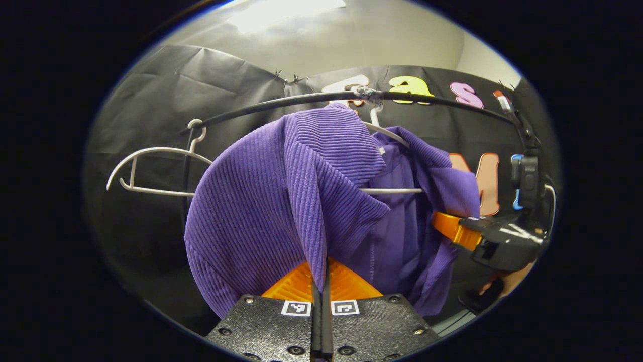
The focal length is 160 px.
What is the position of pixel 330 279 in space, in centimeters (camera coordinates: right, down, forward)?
(0.7, 7.5, 9.5)

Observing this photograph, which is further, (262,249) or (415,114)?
(415,114)

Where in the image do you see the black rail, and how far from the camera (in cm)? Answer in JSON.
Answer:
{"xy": [281, 103], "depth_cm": 23.0}

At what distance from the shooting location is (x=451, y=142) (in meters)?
0.44

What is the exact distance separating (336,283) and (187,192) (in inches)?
12.92

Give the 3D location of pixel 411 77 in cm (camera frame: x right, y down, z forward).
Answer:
(46.5, -63.0, 54.7)

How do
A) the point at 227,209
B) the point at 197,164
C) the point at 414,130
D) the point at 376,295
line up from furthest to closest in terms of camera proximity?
the point at 414,130 → the point at 197,164 → the point at 227,209 → the point at 376,295

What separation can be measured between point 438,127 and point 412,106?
158mm

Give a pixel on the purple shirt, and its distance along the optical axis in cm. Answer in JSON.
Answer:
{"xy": [260, 201], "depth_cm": 11.7}

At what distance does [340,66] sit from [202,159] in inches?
44.11

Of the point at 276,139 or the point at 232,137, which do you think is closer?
the point at 276,139

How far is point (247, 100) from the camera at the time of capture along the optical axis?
1.983 feet

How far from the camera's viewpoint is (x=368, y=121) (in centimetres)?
60.9

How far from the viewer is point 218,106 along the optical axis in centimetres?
47.6

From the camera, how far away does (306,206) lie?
10.4 centimetres

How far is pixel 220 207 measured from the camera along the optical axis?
0.10m

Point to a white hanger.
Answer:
(392, 190)

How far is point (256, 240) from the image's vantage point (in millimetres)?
116

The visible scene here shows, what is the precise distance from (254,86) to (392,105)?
0.68 m

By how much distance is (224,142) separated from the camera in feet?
1.68
